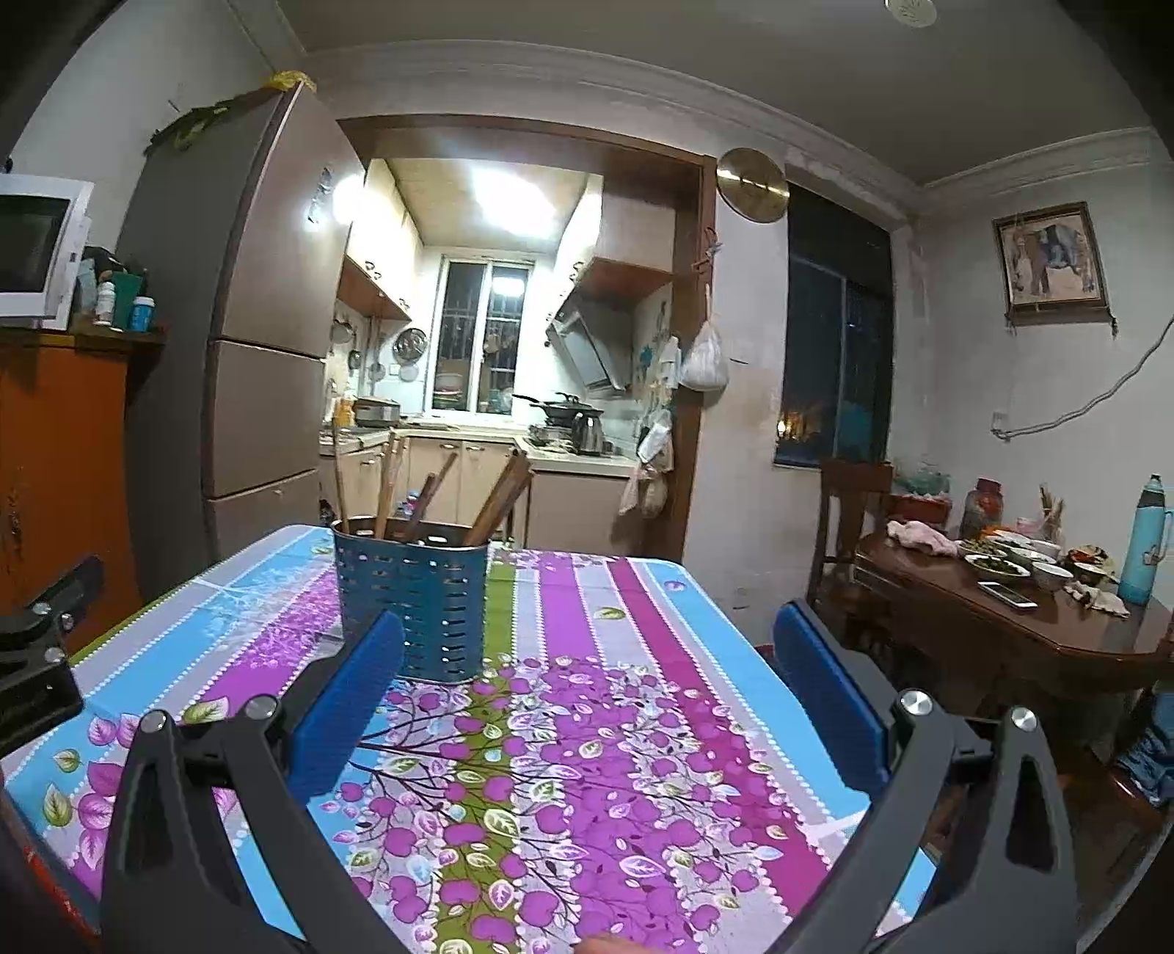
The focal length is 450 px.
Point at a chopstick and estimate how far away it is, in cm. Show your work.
Pixel: (515, 475)
Edge pixels: (473, 545), (526, 458)
Size in the image = sqrt((526 - 473)^2 + (545 - 458)^2) = 102 px
Real size: about 9.1 cm
Depth = focal length * real size / size in the image = 450 * 9.1 / 102 = 40.1 cm
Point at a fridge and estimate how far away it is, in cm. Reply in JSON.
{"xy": [226, 415], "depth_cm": 74.9}
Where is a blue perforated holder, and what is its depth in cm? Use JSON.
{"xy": [434, 588], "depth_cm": 36.9}
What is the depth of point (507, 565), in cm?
73.4
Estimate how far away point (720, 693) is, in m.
0.421
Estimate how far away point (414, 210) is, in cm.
252.0
